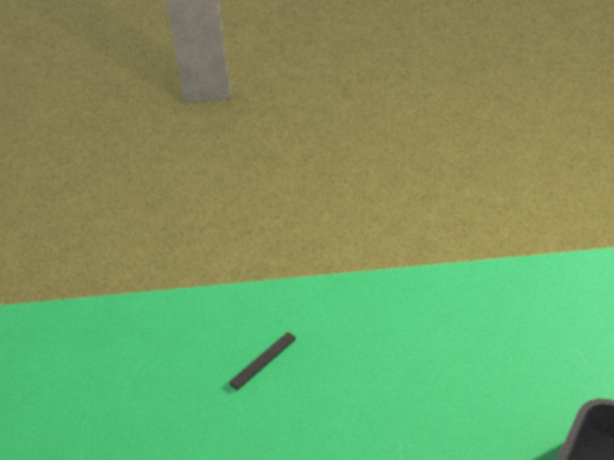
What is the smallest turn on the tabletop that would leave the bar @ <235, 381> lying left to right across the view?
~49°
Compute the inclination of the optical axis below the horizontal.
~38°
